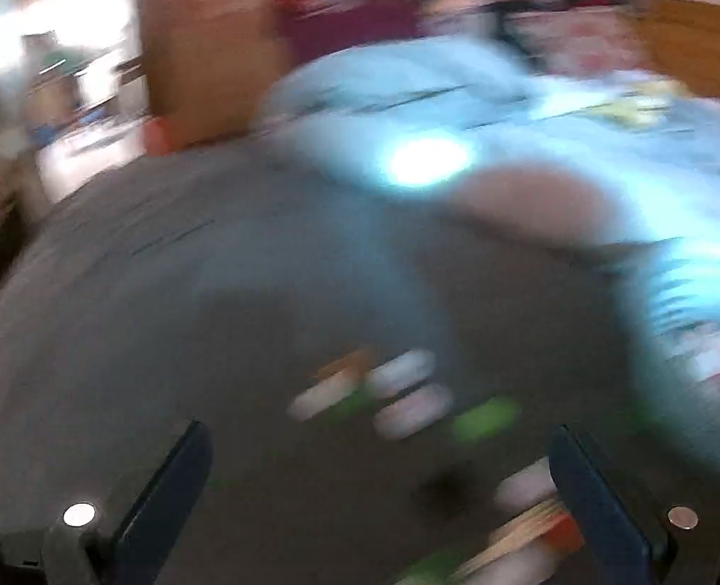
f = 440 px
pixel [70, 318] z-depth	20 inches
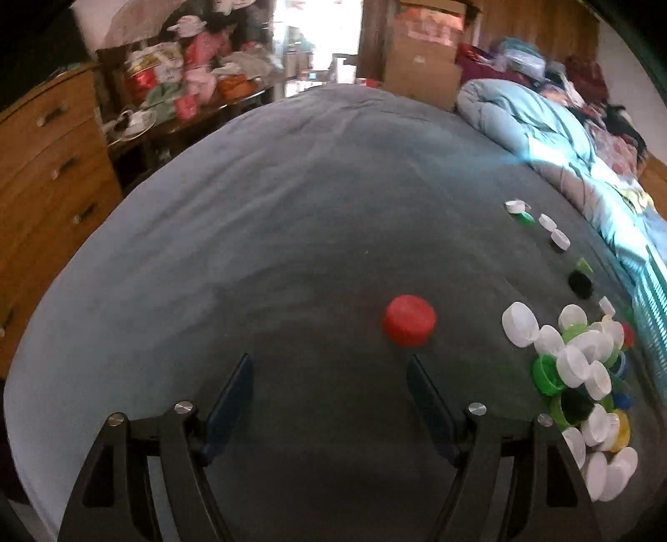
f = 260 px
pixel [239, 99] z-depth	41 inches
